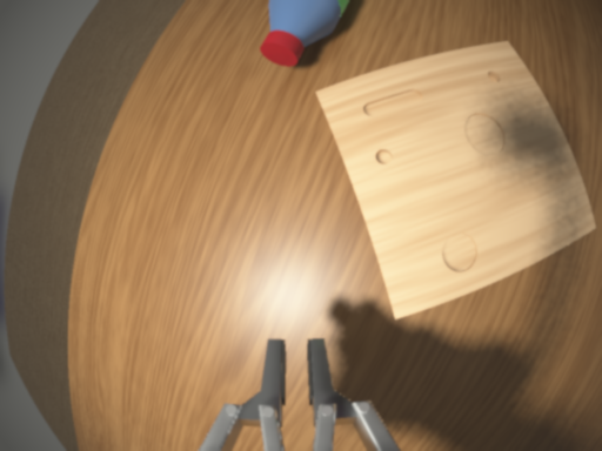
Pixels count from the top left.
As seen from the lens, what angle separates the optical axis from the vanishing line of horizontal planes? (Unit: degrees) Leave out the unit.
74
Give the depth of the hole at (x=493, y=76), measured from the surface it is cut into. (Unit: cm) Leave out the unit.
0.6
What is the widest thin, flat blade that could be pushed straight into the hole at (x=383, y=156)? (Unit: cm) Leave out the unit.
1.1
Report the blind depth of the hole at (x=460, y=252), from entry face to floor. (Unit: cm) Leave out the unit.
0.3
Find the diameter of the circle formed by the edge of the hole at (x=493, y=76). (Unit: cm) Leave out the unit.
1.1
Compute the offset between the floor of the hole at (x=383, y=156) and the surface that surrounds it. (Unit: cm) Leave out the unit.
0.6
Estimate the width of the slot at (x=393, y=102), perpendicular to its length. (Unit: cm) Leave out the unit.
1.2
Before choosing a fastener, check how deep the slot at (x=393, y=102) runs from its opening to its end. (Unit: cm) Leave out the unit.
0.4
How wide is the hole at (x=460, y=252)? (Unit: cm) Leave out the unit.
2.5
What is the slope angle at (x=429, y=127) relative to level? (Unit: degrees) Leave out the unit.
0
